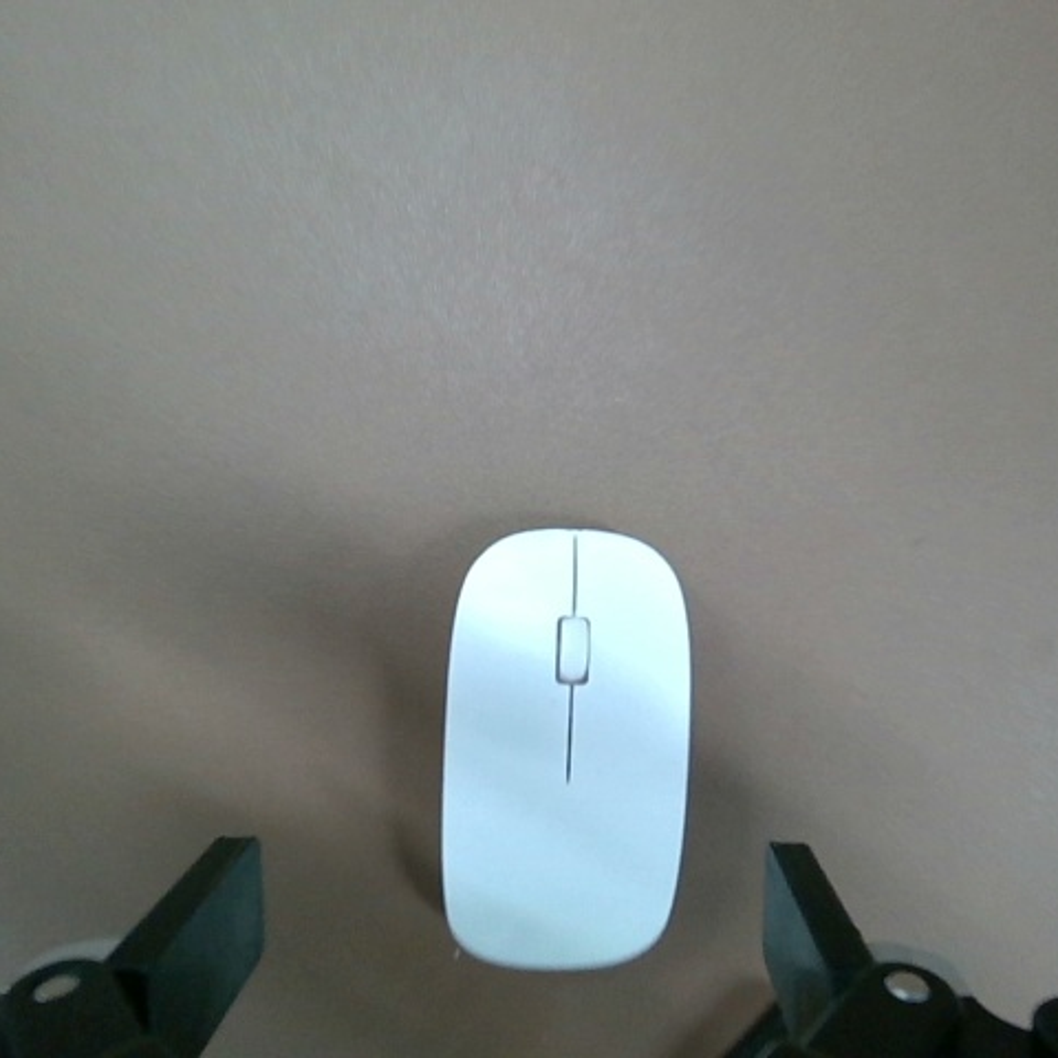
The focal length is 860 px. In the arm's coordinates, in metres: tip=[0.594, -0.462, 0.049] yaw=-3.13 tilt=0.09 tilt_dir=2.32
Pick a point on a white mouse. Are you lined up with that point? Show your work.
White mouse: pixel (567, 748)
Where the gripper would land: (515, 774)
Error right in the image ≈ 0.013 m
Error up in the image ≈ 0.006 m
Image right, in the arm's axes = (cos(yaw), sin(yaw)) = (cos(-3.13), sin(-3.13)) = (-1.000, -0.012)
Image up, in the arm's axes = (-sin(yaw), cos(yaw)) = (0.012, -1.000)
Move = error right × image right + error up × image up = 0.013 × (-1.000, -0.012) + 0.006 × (0.012, -1.000) = (-0.013, -0.006) m
New position = tip + move = (0.594, -0.462) + (-0.013, -0.006) = (0.581, -0.468) m
Length of the move = √((-0.013)² + (-0.006)²) = 0.014 m
Lined up (within 0.02 m)? 0.014 < 0.02, so yes
